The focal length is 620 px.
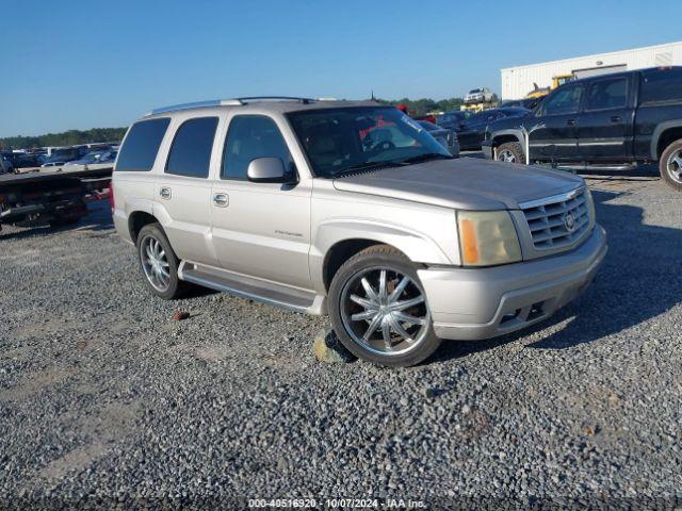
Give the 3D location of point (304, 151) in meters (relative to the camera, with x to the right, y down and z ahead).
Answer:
(-0.27, -0.77, 4.61)

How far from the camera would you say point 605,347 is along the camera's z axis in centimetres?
414

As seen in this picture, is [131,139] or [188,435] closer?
[188,435]

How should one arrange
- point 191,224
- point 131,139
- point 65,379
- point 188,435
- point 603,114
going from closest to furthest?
point 188,435, point 65,379, point 191,224, point 131,139, point 603,114

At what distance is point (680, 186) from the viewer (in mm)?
9719

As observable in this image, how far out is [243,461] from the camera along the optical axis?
319 centimetres

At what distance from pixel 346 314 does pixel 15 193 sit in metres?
9.49

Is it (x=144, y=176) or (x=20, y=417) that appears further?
(x=144, y=176)

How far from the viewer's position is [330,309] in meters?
4.23

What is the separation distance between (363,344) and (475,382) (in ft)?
2.58

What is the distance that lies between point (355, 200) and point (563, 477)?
2105mm

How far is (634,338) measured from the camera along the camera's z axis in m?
4.27

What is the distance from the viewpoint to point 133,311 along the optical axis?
19.8 feet

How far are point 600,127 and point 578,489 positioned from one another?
911cm

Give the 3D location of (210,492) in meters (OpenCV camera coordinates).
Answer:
(-0.62, 1.13, 2.96)

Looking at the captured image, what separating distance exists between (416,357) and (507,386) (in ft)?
1.98

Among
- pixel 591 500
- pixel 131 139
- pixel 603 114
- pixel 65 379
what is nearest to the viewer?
pixel 591 500

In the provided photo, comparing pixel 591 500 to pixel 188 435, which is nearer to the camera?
pixel 591 500

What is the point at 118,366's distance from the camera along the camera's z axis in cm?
462

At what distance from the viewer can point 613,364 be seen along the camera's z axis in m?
3.90

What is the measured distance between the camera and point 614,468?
113 inches

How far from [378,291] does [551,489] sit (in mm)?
1721

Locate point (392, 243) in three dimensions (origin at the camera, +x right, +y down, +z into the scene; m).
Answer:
(0.32, -0.08, 3.89)
